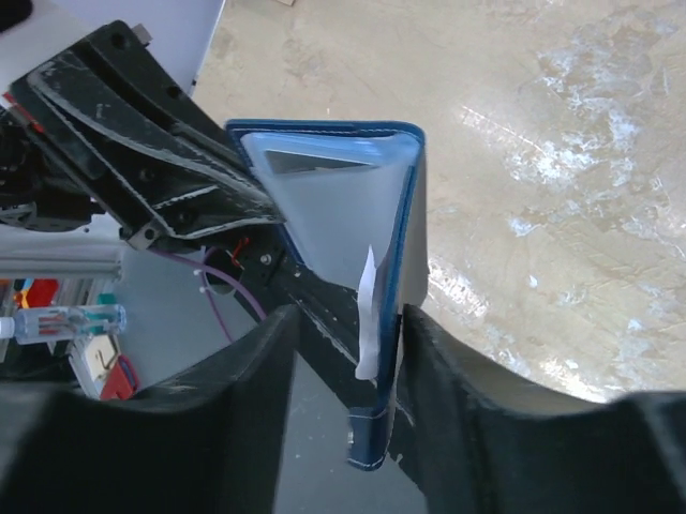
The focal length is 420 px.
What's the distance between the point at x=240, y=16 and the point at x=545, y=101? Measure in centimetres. Around 45.6 cm.
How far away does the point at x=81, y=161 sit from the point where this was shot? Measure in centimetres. Estimated at 20.1 cm.
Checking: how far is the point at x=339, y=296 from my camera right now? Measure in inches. Approximately 18.4 in.
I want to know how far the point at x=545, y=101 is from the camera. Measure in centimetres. Its depth is about 34.2 cm.
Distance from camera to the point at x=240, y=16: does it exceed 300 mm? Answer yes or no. Yes.
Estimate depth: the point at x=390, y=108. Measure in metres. Around 0.434 m.
